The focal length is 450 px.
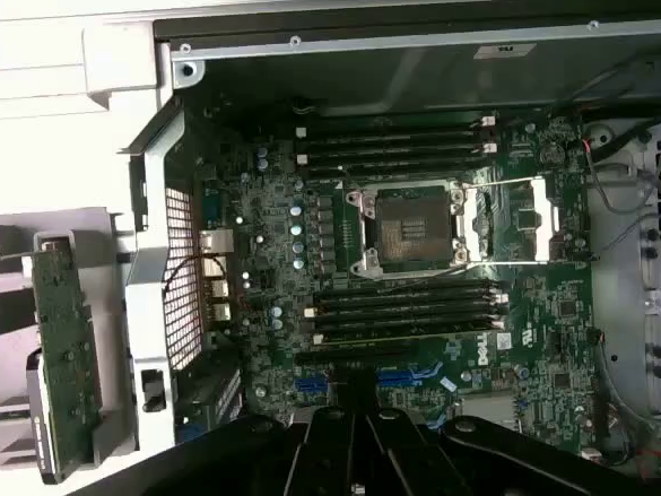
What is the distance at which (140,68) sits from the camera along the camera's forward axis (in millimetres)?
199

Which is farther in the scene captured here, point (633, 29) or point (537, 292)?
point (537, 292)

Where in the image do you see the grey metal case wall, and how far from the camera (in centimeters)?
(153, 312), 20.2 centimeters

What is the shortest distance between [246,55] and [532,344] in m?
0.307

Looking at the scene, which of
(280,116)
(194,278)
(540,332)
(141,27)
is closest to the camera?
(141,27)

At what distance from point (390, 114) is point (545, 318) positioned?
0.207 meters

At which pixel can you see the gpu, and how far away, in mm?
(67, 356), 307 mm

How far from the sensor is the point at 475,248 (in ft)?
1.138

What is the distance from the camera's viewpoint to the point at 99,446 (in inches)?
13.03

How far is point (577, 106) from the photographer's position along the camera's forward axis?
0.358m

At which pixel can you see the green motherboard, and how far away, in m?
[272, 219], 0.353 m

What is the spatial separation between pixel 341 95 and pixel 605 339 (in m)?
0.293

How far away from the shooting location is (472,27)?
8.04 inches

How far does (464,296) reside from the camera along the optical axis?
1.170 ft

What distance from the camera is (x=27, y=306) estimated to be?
0.344m

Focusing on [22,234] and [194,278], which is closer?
[194,278]

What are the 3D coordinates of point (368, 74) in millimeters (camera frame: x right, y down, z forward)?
(22, -100, 254)

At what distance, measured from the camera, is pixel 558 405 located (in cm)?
36.4

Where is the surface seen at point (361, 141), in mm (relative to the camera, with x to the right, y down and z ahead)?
(24, -84, 351)

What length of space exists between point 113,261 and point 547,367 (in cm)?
37.0
